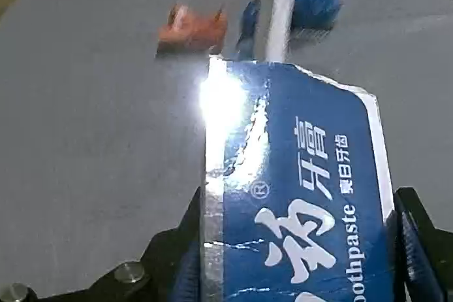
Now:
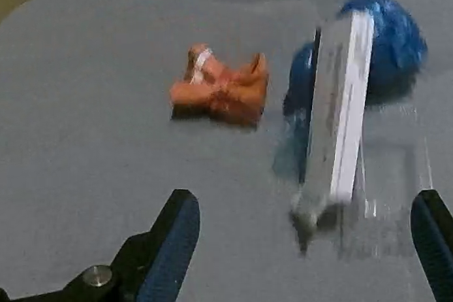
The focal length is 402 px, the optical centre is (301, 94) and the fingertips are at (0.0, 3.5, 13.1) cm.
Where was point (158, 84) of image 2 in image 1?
[147, 35]
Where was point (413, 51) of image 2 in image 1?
[326, 4]
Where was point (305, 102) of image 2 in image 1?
[250, 33]
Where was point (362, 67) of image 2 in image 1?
[286, 2]
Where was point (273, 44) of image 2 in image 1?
[231, 7]
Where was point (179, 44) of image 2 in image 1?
[162, 12]
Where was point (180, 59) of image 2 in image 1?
[162, 20]
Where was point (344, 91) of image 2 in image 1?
[273, 18]
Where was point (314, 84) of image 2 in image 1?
[257, 21]
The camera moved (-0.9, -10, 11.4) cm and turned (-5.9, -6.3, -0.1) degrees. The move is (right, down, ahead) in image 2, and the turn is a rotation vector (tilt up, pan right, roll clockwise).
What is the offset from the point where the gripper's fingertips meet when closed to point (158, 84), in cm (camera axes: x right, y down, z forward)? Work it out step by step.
Same point in image 1: (147, 35)
Lens distortion: significant, but it mostly cancels in the depth
Without the rotation = (147, 35) rotated by (5.9, 6.3, 0.1) degrees = (193, -5)
Disparity in y = -5 - 84 = -89 px
Pixels from centre = -5 - 94 = -99 px
Depth = (focal length * move down - pixels from centre * move ahead) / disparity = (402 * (-10) - (-99) * 11.4) / (-89) = (-4020 - (-1128.6)) / (-89) = -2891.4 / (-89) = 32.5 cm
Right of the camera ≈ -12.1 cm
Down from the camera ≈ -0.8 cm
From the fingertips = (right, down, depth) - fingertips = (-12.1, -0.8, 32.5) - (0.0, 3.5, 13.1) = (-12.1, -4.3, 19.4) cm
Between the fingers? no
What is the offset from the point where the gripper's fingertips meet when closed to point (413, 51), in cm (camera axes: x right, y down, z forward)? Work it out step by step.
Same point in image 1: (326, 4)
Lens distortion: small
Without the rotation = (326, 4) rotated by (5.9, 6.3, 0.1) degrees = (373, -42)
Disparity in y = -42 - 51 = -93 px
Pixels from centre = -42 - 94 = -136 px
Depth = (focal length * move down - pixels from centre * move ahead) / disparity = (402 * (-10) - (-136) * 11.4) / (-93) = (-4020 - (-1550.4)) / (-93) = -2469.6 / (-93) = 26.6 cm
Right of the camera ≈ 7.6 cm
Down from the camera ≈ -2.9 cm
From the fingertips = (right, down, depth) - fingertips = (7.6, -2.9, 26.6) - (0.0, 3.5, 13.1) = (7.6, -6.4, 13.5) cm
Between the fingers? no
